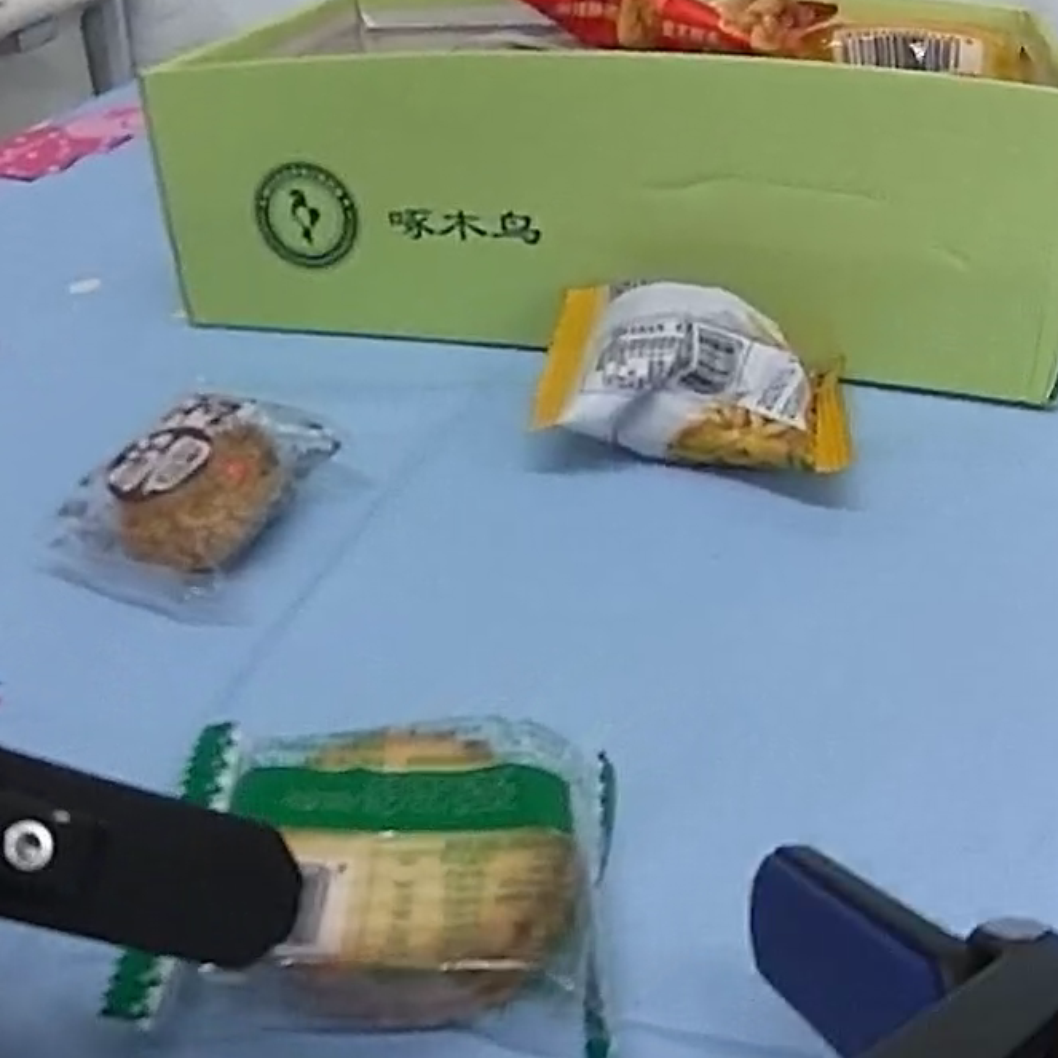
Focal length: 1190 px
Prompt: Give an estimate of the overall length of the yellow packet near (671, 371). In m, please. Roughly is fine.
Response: 0.08 m or so.

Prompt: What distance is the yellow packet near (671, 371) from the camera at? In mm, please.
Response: Estimated at 285 mm.

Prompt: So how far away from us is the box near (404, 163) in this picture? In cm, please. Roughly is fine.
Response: Roughly 33 cm from the viewpoint.

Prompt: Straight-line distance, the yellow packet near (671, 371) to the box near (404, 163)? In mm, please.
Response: Roughly 106 mm in a straight line.

